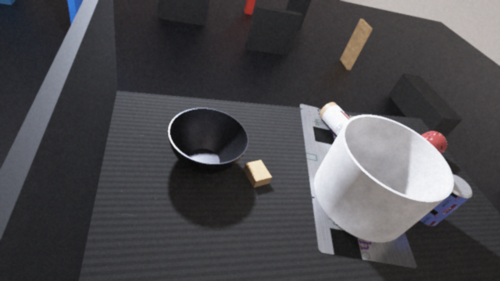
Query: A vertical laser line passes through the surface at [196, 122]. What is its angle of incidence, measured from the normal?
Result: 65 deg.
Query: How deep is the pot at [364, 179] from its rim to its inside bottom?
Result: 6.1 inches.
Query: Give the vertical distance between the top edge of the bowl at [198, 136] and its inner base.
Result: 3.3 inches.
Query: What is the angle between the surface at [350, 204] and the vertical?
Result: 1 deg.
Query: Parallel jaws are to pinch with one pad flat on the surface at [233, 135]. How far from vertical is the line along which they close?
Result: 66 deg.
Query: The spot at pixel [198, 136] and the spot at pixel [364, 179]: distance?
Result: 14.7 inches.
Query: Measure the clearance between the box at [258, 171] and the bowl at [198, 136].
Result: 1.2 inches.
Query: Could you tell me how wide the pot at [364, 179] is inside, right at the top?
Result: 9.0 inches.
